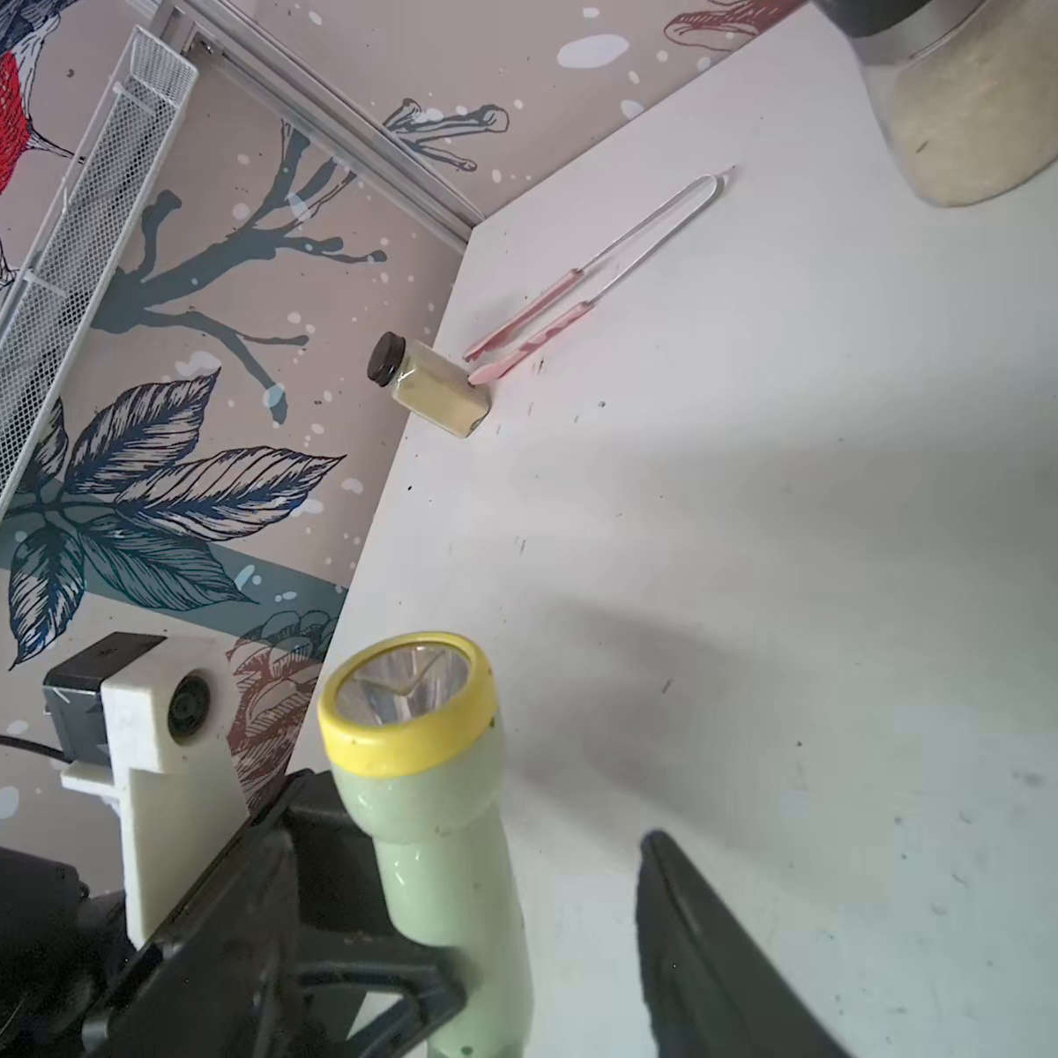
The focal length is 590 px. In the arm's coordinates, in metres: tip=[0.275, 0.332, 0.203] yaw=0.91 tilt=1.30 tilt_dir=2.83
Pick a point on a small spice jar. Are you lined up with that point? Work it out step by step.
Small spice jar: at (409, 368)
Spot straight below the gripper: (933, 949)
Error right in the picture ~ -0.194 m
Error up in the picture ~ 0.385 m
Picture right, in the arm's axes = (cos(yaw), sin(yaw)) = (cos(0.91), sin(0.91)) = (0.614, 0.790)
Picture up, in the arm's axes = (-sin(yaw), cos(yaw)) = (-0.790, 0.614)
Move = error right * picture right + error up * picture up = -0.194 * (0.614, 0.790) + 0.385 * (-0.790, 0.614) = (-0.423, 0.083) m
New position = tip + move = (0.275, 0.332) + (-0.423, 0.083) = (-0.148, 0.415) m
Distance to move = sqrt((-0.423)**2 + 0.083**2) = 0.431 m
Lined up (within 0.02 m)? 0.431 >= 0.02, so no
